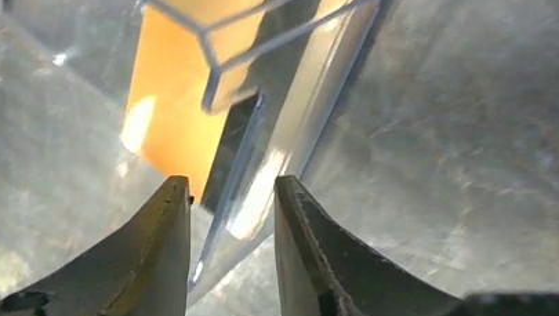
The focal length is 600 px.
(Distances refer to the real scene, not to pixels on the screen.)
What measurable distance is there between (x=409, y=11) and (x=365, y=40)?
0.013m

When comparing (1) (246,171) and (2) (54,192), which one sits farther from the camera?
(2) (54,192)

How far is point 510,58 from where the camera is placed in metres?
0.126

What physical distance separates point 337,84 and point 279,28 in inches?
0.83

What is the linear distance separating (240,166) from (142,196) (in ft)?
0.192

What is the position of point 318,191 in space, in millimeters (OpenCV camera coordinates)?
(11, 9, 171)

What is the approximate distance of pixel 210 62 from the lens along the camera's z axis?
0.161m

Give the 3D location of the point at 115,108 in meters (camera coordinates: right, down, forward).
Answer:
(-0.059, -0.018, 0.211)

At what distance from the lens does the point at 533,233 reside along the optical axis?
0.140 m

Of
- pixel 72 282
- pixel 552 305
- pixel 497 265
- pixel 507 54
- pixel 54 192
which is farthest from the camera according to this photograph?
pixel 54 192

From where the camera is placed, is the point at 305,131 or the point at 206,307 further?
the point at 206,307

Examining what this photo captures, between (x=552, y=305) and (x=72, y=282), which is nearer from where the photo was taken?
(x=552, y=305)

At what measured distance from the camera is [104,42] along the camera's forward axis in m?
0.199

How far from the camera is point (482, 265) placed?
0.151 meters

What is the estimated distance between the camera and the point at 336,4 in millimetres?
142

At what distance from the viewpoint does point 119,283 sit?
81 millimetres

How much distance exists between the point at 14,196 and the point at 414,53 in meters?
0.226

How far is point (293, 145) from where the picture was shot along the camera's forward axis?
16.9 centimetres

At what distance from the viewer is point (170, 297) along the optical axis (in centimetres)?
10.8

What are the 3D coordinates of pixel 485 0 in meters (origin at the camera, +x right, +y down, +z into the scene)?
(0.042, -0.033, 0.124)

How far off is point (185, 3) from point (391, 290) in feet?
0.384

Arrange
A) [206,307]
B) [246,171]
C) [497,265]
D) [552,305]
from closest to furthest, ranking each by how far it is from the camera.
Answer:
[552,305] < [497,265] < [246,171] < [206,307]
